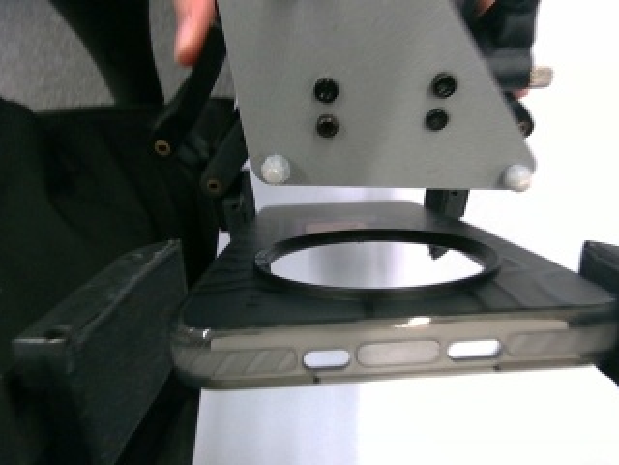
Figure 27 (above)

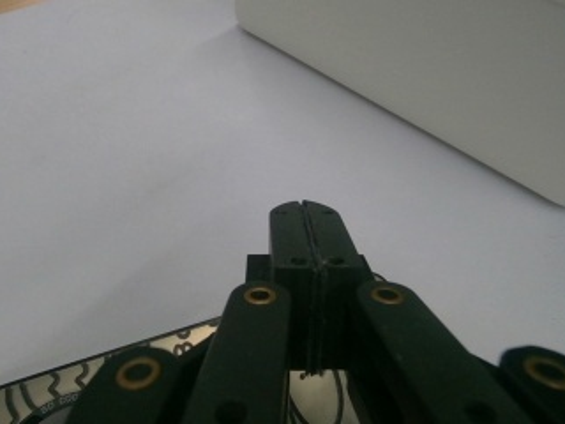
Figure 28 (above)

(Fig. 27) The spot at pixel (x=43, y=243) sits 25.3 centimeters from the camera.
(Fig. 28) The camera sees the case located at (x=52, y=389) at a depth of 12.7 centimeters.
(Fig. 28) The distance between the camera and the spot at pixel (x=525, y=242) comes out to 20.0 centimeters.
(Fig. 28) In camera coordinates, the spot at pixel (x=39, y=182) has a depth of 19.1 centimeters.
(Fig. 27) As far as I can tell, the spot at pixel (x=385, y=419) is 22.5 centimeters from the camera.
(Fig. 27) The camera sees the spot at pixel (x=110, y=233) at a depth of 28.7 centimeters.
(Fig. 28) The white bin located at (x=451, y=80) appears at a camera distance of 20.2 centimeters.
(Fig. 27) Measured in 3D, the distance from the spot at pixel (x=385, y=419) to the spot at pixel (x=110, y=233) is 20.8 centimeters.
